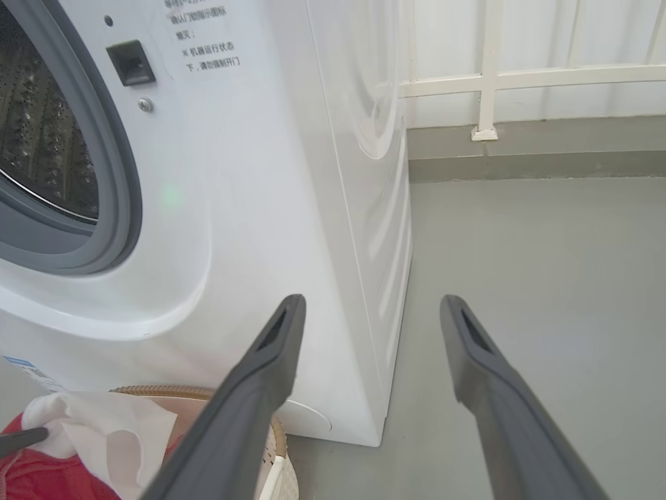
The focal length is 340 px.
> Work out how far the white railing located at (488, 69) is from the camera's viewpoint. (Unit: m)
The white railing located at (488, 69) lies at roughly 0.981 meters from the camera.
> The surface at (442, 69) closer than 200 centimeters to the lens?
Yes.
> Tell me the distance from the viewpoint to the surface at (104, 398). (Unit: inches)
The surface at (104, 398) appears at a camera distance of 12.7 inches.
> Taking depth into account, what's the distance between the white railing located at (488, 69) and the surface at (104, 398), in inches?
As the crow flies, the white railing located at (488, 69) to the surface at (104, 398) is 45.1 inches.
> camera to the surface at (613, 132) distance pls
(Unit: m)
The surface at (613, 132) has a depth from the camera of 0.955 meters.
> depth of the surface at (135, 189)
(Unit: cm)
Measured from the camera, the surface at (135, 189) is 28.2 centimeters away.
